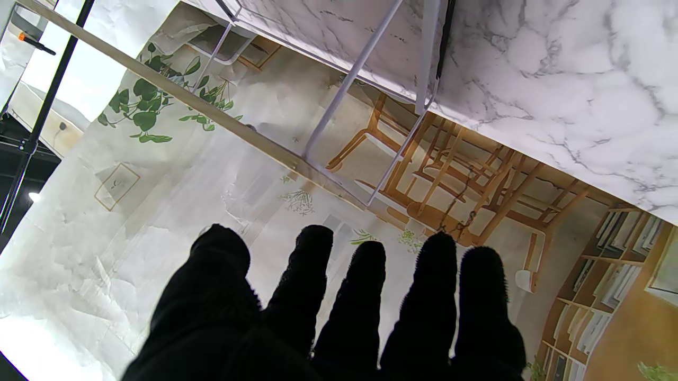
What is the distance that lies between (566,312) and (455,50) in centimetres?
68.4

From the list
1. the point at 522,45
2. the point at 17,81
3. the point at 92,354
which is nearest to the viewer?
the point at 522,45

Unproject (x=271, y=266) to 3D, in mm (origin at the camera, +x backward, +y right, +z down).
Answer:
(-707, -150, 157)

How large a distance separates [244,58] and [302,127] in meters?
0.276

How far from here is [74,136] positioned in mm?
2186

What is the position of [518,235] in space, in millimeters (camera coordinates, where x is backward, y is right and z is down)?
(-713, 460, 83)

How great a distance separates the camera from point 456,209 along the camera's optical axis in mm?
747

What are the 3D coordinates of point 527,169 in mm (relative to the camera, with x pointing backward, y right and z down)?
(-731, 493, -84)

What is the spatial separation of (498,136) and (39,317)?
1.194m

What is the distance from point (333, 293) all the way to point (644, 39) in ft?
2.026

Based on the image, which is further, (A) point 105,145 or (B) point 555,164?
(A) point 105,145

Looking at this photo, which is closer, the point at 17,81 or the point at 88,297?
the point at 88,297

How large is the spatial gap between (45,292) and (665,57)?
1.254 metres

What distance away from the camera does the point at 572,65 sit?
221 millimetres

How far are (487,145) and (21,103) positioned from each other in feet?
10.459

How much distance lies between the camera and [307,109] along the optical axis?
2.687 ft

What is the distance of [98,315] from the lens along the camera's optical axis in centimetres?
75.4

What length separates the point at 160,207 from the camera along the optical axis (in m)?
0.806

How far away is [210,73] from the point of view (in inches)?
33.63

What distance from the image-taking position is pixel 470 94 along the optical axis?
1.110 feet

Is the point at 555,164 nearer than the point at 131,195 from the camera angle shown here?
Yes

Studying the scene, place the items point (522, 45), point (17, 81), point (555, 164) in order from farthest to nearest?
point (17, 81), point (555, 164), point (522, 45)

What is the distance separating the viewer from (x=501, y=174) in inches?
28.86
